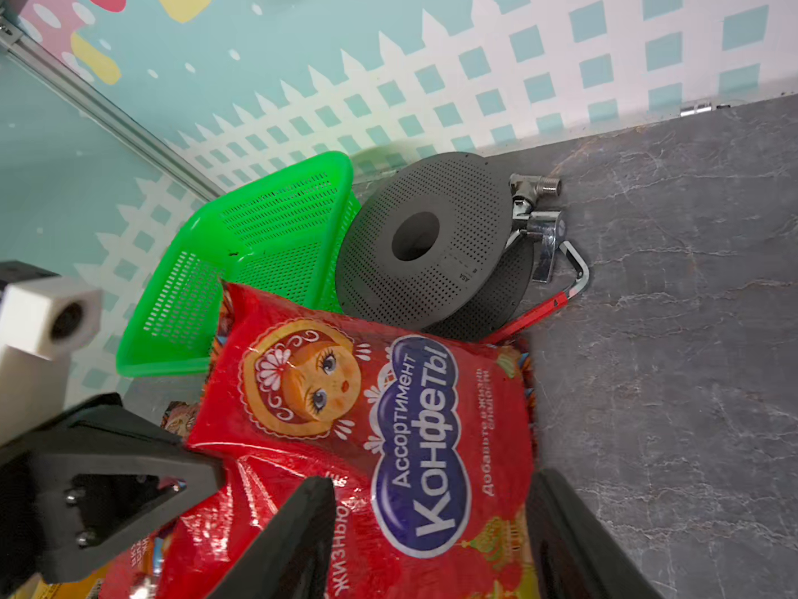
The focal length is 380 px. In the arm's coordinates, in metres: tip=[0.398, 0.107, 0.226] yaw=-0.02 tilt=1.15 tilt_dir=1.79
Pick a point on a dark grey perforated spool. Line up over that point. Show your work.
Dark grey perforated spool: at (451, 187)
Spot straight below the gripper: (585, 554)
Error right in the image ≈ -0.052 m
Error up in the image ≈ 0.288 m
Image right, in the arm's axes = (cos(yaw), sin(yaw)) = (cos(-0.02), sin(-0.02)) = (1.000, -0.020)
Image up, in the arm's axes = (-sin(yaw), cos(yaw)) = (0.020, 1.000)
Move = error right · image right + error up · image up = -0.052 · (1.000, -0.020) + 0.288 · (0.020, 1.000) = (-0.046, 0.289) m
New position = tip + move = (0.398, 0.107) + (-0.046, 0.289) = (0.352, 0.396) m
Distance to move = √((-0.046)² + 0.289²) = 0.293 m
Lined up before the move (within 0.02 m)? 0.293 ≥ 0.02, so no
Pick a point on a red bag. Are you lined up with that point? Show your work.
Red bag: at (391, 410)
Spot straight below the gripper: (585, 554)
Error right in the image ≈ -0.084 m
Error up in the image ≈ 0.069 m
Image right, in the arm's axes = (cos(yaw), sin(yaw)) = (cos(-0.02), sin(-0.02)) = (1.000, -0.020)
Image up, in the arm's axes = (-sin(yaw), cos(yaw)) = (0.020, 1.000)
Move = error right · image right + error up · image up = -0.084 · (1.000, -0.020) + 0.069 · (0.020, 1.000) = (-0.083, 0.071) m
New position = tip + move = (0.398, 0.107) + (-0.083, 0.071) = (0.315, 0.178) m
Distance to move = √((-0.083)² + 0.071²) = 0.109 m
Lined up (within 0.02 m)? 0.109 ≥ 0.02, so no
